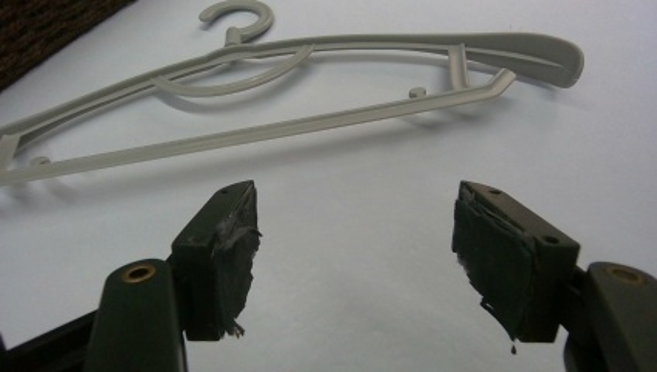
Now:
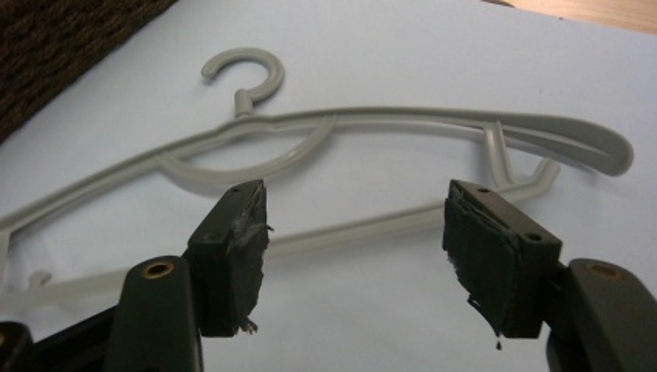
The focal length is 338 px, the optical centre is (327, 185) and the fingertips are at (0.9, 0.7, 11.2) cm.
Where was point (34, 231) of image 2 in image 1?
[42, 140]
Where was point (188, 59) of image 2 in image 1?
[190, 10]
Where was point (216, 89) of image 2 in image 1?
[212, 32]
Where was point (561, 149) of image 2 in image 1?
[520, 67]
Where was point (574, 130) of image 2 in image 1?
[530, 47]
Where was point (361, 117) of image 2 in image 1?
[337, 44]
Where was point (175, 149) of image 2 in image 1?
[169, 73]
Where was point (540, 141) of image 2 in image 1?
[500, 61]
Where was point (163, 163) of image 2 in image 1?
[157, 84]
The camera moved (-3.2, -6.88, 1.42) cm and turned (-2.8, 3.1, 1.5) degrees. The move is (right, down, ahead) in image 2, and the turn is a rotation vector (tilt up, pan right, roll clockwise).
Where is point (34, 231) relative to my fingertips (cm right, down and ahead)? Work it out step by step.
In image 1: (42, 140)
Lens distortion: small
Without the rotation = (42, 140) rotated by (2.8, -3.1, -1.5) degrees = (5, 129)
Shift in y = 129 - 231 = -102 px
Pixels from centre = 129 - 185 = -56 px
Depth = (focal length · move down - pixels from centre · move ahead) / shift = (338 · (-6.88) - (-56) · 1.42) / (-102) = (-2325.44 - (-79.52)) / (-102) = -2245.92 / (-102) = 22.0 cm
Right of the camera ≈ -19.3 cm
Down from the camera ≈ 3.1 cm
Offset = (right, down, depth) - fingertips = (-19.3, 3.1, 22.0) - (0.9, 0.7, 11.2) = (-20.2, 2.4, 10.8) cm
Between the fingers? no
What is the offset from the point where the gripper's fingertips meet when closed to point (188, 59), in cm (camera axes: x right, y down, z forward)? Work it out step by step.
In image 1: (190, 10)
Lens distortion: small
Without the rotation = (190, 10) rotated by (2.8, -3.1, -1.5) degrees = (159, -12)
Shift in y = -12 - 59 = -71 px
Pixels from centre = -12 - 185 = -197 px
Depth = (focal length · move down - pixels from centre · move ahead) / shift = (338 · (-6.88) - (-197) · 1.42) / (-71) = (-2325.44 - (-279.74)) / (-71) = -2045.7 / (-71) = 28.8 cm
Right of the camera ≈ -12.0 cm
Down from the camera ≈ -10.9 cm
Offset = (right, down, depth) - fingertips = (-12.0, -10.9, 28.8) - (0.9, 0.7, 11.2) = (-12.9, -11.6, 17.6) cm
Between the fingers? no
